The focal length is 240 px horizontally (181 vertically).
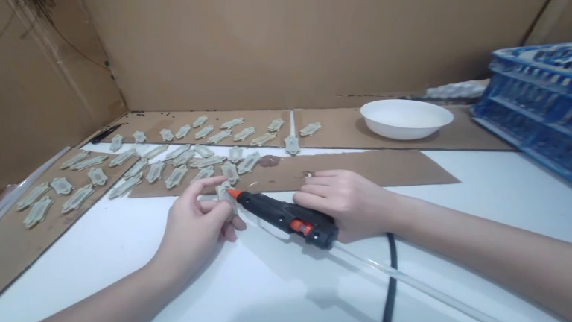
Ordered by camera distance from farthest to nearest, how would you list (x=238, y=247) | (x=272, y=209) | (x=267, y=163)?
(x=267, y=163)
(x=238, y=247)
(x=272, y=209)

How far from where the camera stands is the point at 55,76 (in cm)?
31.7

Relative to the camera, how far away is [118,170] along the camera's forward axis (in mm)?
356

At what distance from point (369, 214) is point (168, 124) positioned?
43.3 centimetres

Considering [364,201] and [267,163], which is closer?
[364,201]

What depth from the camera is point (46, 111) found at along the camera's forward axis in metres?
0.325

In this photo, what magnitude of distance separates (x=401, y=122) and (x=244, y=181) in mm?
268

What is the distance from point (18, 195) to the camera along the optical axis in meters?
0.289

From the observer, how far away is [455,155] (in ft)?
1.383

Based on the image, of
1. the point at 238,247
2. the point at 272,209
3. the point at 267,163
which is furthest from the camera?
the point at 267,163

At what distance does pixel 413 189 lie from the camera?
0.354m

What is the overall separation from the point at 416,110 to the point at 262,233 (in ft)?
1.127

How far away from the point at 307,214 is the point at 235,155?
0.640ft

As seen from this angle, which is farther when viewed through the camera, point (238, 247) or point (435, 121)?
point (435, 121)

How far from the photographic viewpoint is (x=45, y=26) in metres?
0.266

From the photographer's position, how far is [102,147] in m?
0.414

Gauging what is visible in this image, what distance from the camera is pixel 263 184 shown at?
1.147 feet

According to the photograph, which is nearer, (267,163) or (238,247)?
(238,247)

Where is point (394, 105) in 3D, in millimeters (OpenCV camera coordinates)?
(174, -127, 440)

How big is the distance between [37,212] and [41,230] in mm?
38

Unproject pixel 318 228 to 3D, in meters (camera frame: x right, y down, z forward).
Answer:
(0.023, 0.073, 0.236)

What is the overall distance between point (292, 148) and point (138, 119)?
0.400m

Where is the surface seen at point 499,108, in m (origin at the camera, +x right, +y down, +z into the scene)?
(0.313, -0.114, 0.447)
